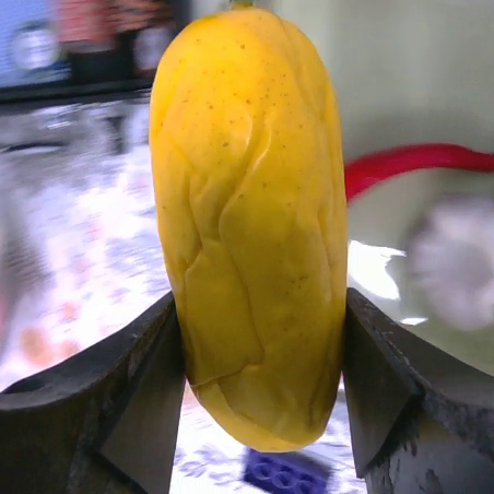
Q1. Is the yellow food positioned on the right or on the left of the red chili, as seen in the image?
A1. Left

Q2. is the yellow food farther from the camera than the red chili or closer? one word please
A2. Closer

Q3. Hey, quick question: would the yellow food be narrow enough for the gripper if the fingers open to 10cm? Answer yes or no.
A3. Yes

